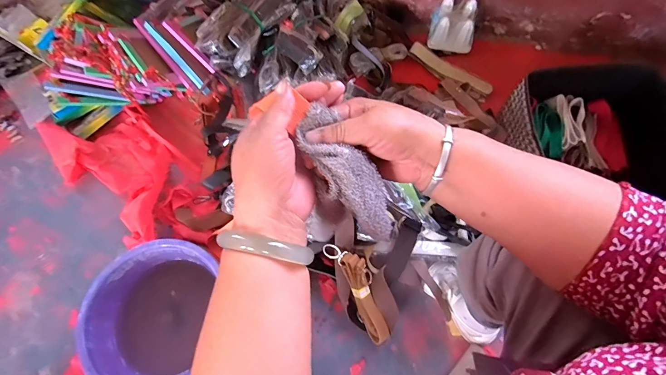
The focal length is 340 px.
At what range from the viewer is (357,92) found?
28.08 inches

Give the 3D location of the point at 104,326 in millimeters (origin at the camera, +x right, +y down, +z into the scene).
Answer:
(-455, 276, 676)

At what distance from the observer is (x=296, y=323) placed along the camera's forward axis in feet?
0.808

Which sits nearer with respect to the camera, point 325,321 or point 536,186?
point 536,186

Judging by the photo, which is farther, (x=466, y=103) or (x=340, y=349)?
(x=466, y=103)

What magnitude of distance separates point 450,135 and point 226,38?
30.08 inches

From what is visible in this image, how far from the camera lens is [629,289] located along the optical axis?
26.5 cm

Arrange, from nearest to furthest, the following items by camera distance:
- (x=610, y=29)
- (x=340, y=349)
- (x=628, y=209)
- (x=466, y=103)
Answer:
(x=628, y=209) → (x=340, y=349) → (x=466, y=103) → (x=610, y=29)

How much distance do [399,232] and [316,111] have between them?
0.468m

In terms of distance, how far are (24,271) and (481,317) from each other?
1041 millimetres

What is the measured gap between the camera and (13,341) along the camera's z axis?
2.492 feet

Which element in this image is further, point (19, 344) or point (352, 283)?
point (19, 344)

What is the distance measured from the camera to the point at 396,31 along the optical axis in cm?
101.5

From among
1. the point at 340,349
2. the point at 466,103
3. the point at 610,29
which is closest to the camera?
the point at 340,349

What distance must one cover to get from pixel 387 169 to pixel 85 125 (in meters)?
0.986

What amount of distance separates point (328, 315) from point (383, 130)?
1.918ft

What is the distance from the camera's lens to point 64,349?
0.746 metres

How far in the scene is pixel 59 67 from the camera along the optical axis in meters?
0.846

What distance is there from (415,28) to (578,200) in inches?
37.55

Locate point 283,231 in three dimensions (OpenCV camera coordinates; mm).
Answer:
(-37, 33, 257)

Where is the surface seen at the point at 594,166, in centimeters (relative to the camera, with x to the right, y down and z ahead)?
(64.2, -5.1, 83.5)

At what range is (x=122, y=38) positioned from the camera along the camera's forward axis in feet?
2.719

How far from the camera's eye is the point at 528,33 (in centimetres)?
101.1
